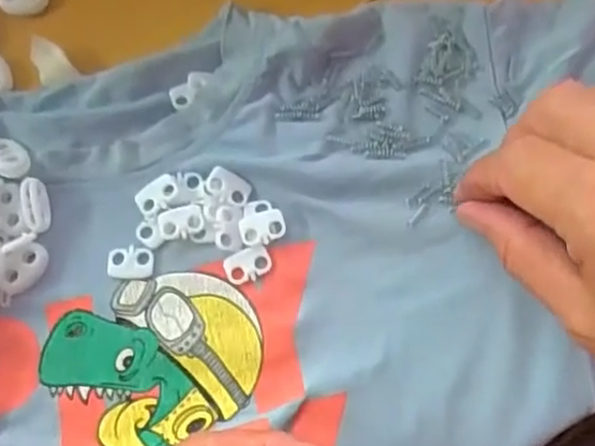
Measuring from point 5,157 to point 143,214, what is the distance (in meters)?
0.06

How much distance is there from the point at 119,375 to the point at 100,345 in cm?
1.4

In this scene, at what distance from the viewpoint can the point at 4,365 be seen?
264 millimetres

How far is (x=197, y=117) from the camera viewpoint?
29.1 cm

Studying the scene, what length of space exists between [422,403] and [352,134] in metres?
0.11

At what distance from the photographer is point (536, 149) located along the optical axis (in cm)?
23.2

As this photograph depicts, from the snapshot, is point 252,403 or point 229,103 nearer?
point 252,403

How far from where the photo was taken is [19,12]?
308mm

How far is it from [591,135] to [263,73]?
0.13 metres

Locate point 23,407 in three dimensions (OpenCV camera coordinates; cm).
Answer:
(-10.6, 7.1, 26.1)

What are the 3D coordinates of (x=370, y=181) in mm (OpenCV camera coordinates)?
(30, -17, 283)

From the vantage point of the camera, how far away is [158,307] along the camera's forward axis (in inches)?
10.71

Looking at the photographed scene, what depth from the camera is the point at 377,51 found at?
30.2 cm

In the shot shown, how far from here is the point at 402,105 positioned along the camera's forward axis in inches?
11.63

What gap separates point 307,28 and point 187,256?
0.11 meters

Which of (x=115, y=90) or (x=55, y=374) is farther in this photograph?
(x=115, y=90)

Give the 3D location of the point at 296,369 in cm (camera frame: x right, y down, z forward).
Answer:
(0.0, 5.6, 26.3)

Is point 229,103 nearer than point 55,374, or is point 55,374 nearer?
point 55,374

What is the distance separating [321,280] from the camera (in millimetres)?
274

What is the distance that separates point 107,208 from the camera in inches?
11.14

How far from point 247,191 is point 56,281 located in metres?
0.09
